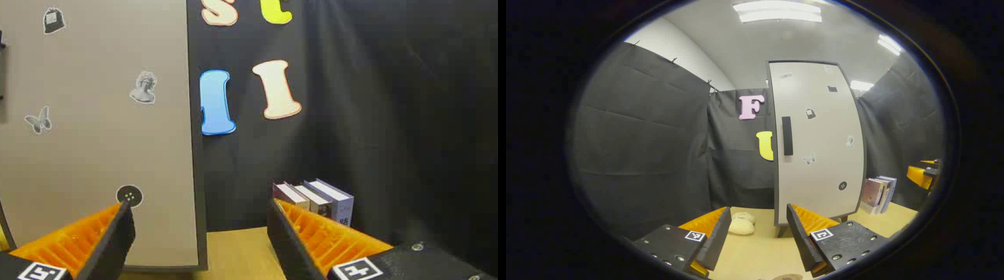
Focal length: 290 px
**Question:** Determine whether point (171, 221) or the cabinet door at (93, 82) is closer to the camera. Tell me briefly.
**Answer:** The cabinet door at (93, 82) is in front.

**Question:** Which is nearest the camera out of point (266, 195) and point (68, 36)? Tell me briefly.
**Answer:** Point (68, 36).

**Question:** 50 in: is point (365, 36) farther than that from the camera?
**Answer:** no

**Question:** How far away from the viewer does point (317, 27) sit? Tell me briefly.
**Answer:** It's about 49.5 in away.

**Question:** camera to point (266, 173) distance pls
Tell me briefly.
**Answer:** 48.9 in, roughly.

